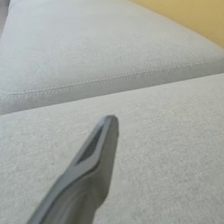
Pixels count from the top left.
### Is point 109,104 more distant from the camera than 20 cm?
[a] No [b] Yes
[b] Yes

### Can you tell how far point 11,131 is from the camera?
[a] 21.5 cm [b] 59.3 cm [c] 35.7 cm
[c] 35.7 cm

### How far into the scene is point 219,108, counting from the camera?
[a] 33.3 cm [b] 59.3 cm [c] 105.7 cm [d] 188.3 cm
[a] 33.3 cm

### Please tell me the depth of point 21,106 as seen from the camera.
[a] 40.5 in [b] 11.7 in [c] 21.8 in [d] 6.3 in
[c] 21.8 in

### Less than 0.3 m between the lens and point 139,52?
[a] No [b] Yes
[a] No

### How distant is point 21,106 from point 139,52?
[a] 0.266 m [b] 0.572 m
[a] 0.266 m

